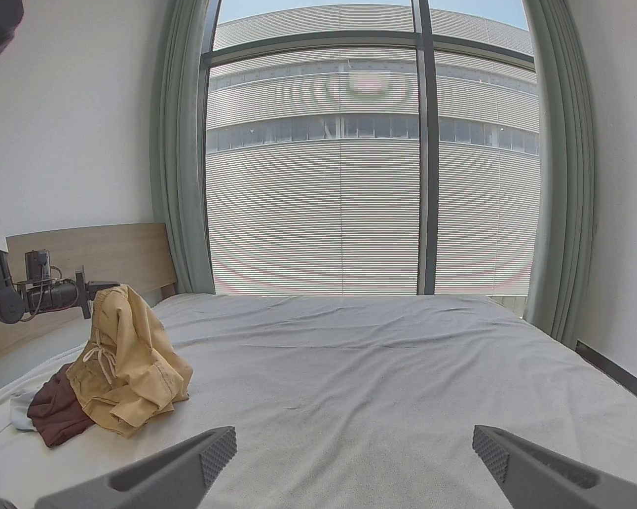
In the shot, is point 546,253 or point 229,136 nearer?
point 546,253

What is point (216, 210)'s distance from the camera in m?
1.68

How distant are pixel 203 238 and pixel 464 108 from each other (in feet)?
5.90

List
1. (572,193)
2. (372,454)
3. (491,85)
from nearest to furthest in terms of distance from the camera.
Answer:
(372,454)
(572,193)
(491,85)

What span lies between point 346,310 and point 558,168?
1.52 m

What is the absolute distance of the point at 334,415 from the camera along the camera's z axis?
1.516 ft

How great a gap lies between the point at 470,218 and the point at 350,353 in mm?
1143

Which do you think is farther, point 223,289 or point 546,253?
point 223,289

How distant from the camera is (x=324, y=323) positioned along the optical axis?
3.323ft

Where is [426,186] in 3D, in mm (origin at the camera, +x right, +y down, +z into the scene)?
(609, -410, 1402)

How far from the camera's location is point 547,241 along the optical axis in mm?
1162

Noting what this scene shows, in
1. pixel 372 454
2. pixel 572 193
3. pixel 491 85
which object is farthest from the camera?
pixel 491 85

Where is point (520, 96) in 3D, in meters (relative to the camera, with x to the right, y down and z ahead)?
(1.265, -1.115, 1.264)

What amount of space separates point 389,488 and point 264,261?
149.2 centimetres

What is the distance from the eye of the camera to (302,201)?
1606 mm

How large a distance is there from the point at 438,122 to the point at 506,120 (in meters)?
0.49

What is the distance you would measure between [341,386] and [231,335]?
1.702 ft

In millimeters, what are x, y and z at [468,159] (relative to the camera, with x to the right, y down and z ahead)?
(870, -602, 1347)

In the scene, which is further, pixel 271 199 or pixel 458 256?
pixel 271 199

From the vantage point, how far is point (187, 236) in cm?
154.9

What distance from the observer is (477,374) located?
55.0cm

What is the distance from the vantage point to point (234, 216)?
166.7 centimetres

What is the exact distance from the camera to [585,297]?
3.546 ft
